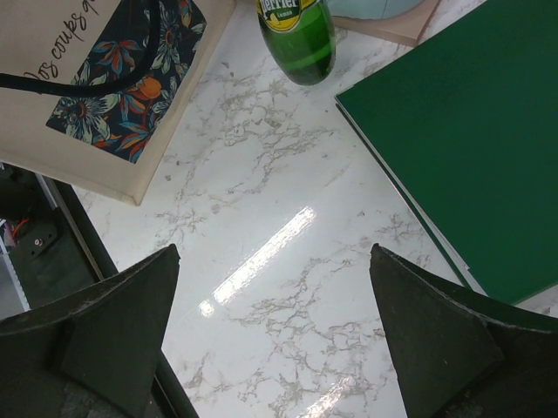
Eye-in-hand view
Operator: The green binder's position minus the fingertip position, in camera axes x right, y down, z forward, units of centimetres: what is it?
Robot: (18.2, -11.2, 18.8)
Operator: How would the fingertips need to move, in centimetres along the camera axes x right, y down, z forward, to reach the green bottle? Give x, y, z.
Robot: (2.0, -18.7, 15.8)
